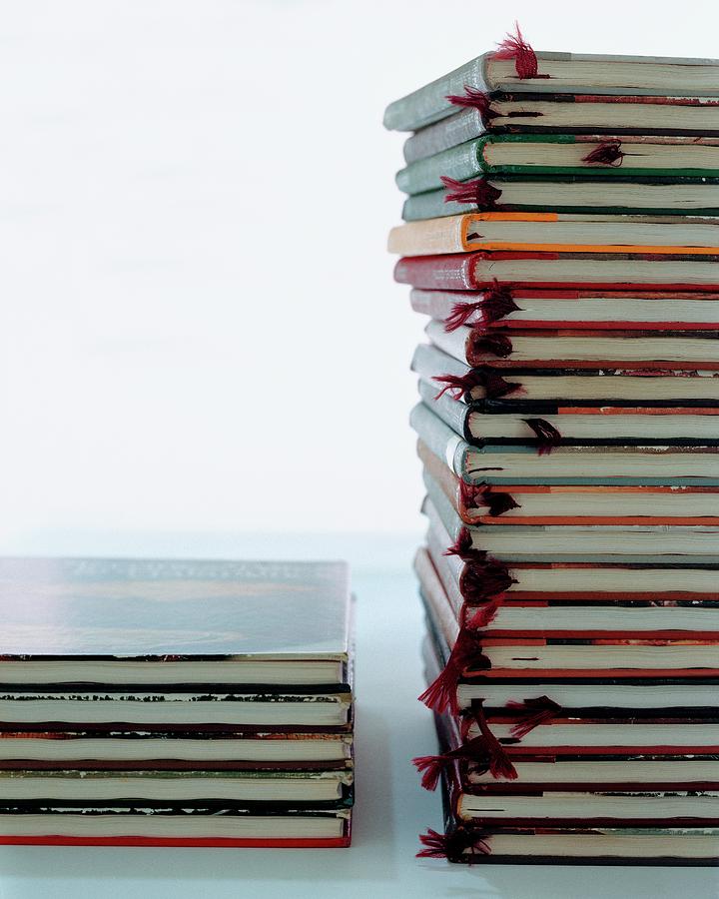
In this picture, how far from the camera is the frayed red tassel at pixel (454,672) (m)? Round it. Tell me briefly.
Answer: Roughly 0.99 metres from the viewpoint.
